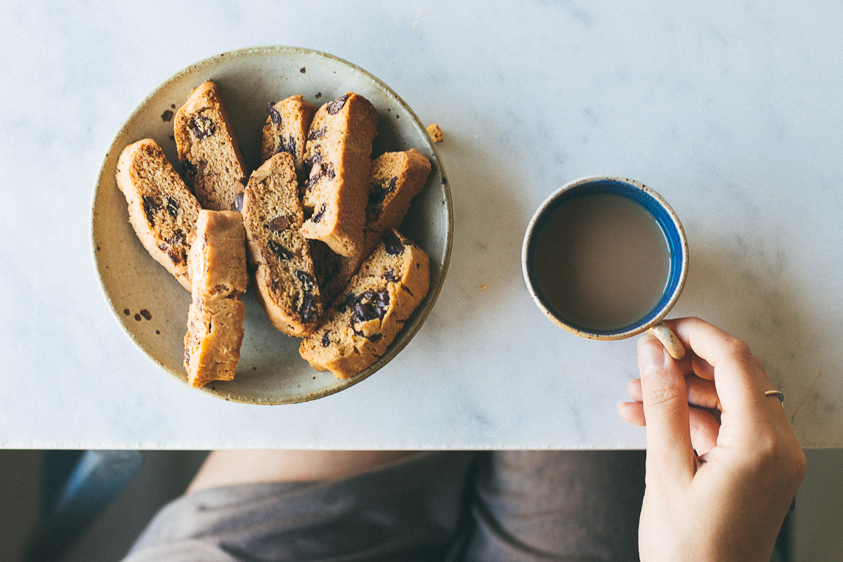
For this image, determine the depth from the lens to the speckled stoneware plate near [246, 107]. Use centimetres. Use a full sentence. Looking through the camera, the speckled stoneware plate near [246, 107] is about 42.5 centimetres away.
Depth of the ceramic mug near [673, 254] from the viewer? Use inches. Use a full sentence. The estimated depth of the ceramic mug near [673, 254] from the camera is 15.8 inches.
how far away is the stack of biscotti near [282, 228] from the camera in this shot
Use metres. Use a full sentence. The estimated depth of the stack of biscotti near [282, 228] from the camera is 0.402 metres.
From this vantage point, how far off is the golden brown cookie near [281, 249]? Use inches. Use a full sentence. The golden brown cookie near [281, 249] is at a depth of 15.8 inches.
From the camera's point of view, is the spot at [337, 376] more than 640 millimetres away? No.
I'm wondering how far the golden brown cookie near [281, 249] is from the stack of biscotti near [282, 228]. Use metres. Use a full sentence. The estimated distance from the golden brown cookie near [281, 249] to the stack of biscotti near [282, 228] is 0.010 metres.
